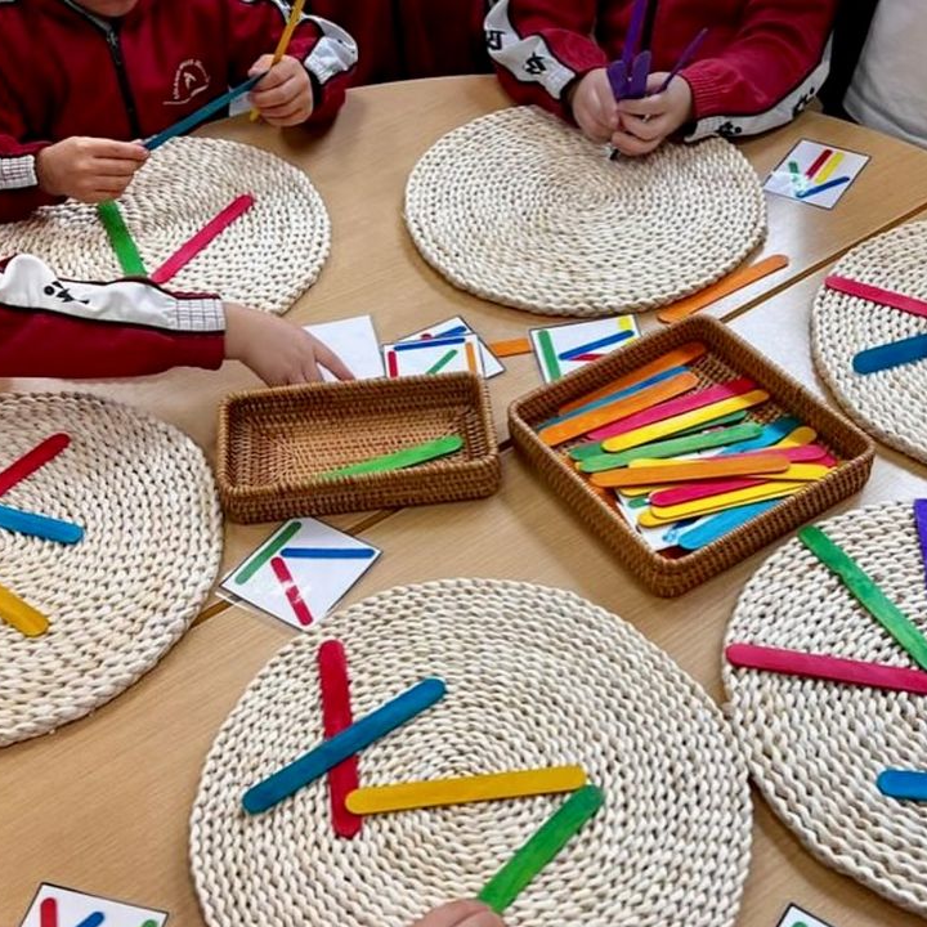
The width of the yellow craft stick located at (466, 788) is 16 millimeters.
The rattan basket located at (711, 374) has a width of 195 millimeters.
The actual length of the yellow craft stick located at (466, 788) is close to 150 millimeters.
